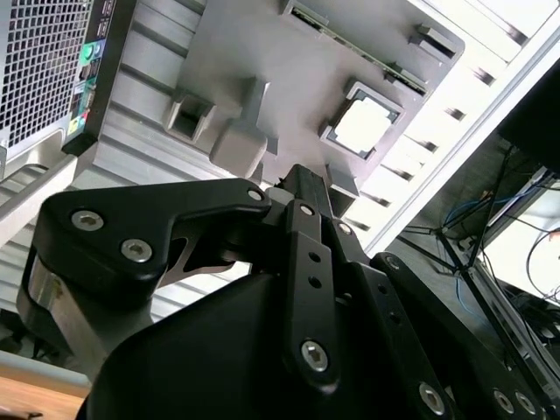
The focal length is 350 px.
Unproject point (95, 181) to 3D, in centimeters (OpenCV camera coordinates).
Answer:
(-20.6, -3.0, 39.0)

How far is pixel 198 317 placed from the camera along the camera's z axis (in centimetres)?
6.7

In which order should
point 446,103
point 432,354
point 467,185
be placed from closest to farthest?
point 432,354 < point 446,103 < point 467,185

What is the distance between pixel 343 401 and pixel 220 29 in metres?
0.312

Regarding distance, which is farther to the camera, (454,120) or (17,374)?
(17,374)

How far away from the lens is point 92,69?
0.295 metres

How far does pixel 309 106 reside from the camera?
13.25 inches

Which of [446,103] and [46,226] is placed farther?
[446,103]

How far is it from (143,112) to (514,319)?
1240 mm

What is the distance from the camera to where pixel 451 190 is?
4.476ft

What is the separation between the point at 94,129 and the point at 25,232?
0.640 feet

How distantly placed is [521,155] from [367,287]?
4.769ft

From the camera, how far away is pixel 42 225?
0.071 meters

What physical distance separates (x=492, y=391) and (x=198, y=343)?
0.220 feet

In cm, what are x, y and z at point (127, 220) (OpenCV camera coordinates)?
(-3.4, 0.3, 7.8)

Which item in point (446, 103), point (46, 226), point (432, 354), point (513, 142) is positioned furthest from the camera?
point (513, 142)

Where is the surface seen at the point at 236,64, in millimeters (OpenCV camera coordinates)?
(-38, -132, 317)

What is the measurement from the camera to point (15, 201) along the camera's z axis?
9.56 inches

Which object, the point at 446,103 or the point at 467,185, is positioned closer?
the point at 446,103

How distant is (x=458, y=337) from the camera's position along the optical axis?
92 mm

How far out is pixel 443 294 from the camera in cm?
164.9

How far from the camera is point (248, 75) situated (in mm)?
322

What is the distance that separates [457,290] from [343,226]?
5.770 feet
